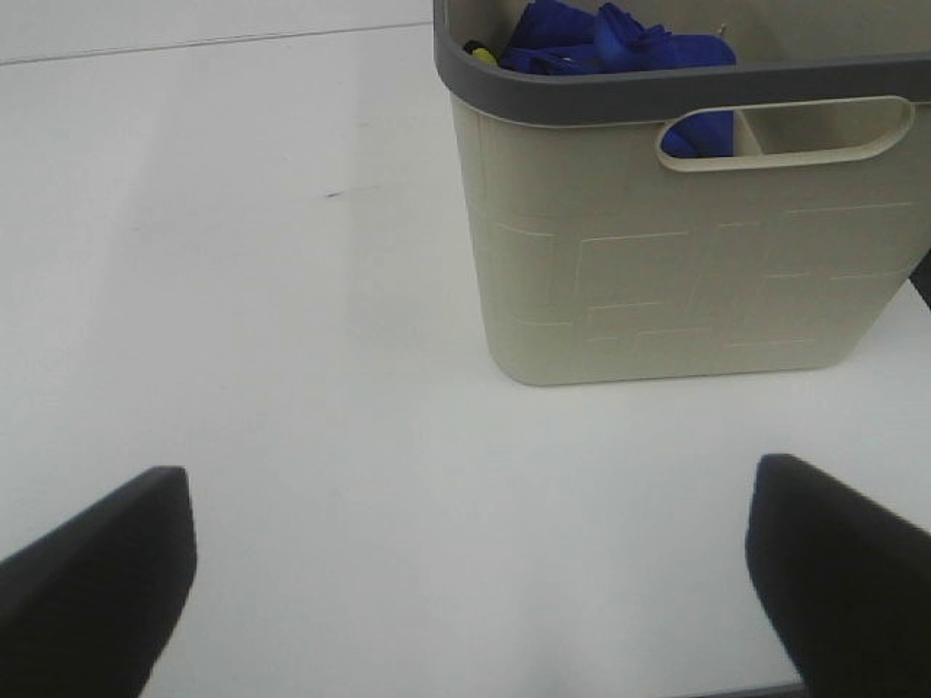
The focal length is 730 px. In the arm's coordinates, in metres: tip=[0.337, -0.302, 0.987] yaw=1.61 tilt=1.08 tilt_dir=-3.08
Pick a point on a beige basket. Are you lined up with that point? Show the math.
Beige basket: at (684, 278)
Spot straight below the gripper: below the picture
Gap right in the picture ≈ 0.103 m
Gap up in the picture ≈ 0.187 m
Picture right, in the arm's axes = (cos(yaw), sin(yaw)) = (cos(1.61), sin(1.61)) = (-0.039, 0.999)
Picture up, in the arm's axes = (-sin(yaw), cos(yaw)) = (-0.999, -0.039)
Move = gap right · picture right + gap up · picture up = 0.103 · (-0.039, 0.999) + 0.187 · (-0.999, -0.039) = (-0.191, 0.096) m
New position = tip + move = (0.337, -0.302) + (-0.191, 0.096) = (0.146, -0.206) m
Distance to move = √((-0.191)² + 0.096²) = 0.214 m
Lined up (within 0.02 m)? 0.214 ≥ 0.02, so no
